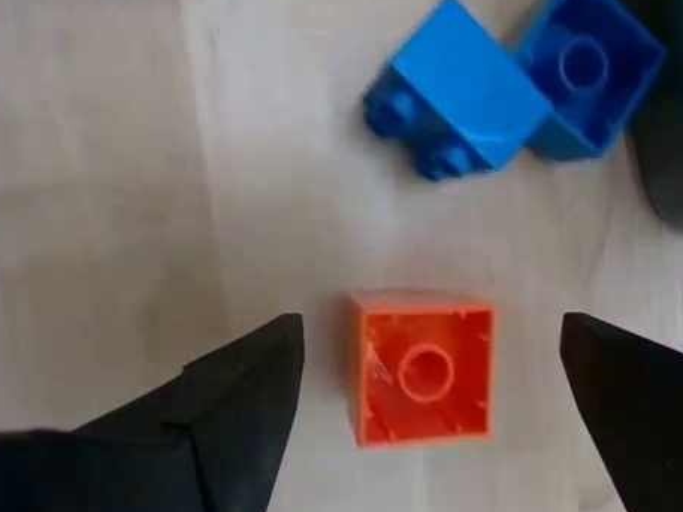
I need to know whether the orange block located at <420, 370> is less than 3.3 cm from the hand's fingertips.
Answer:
yep
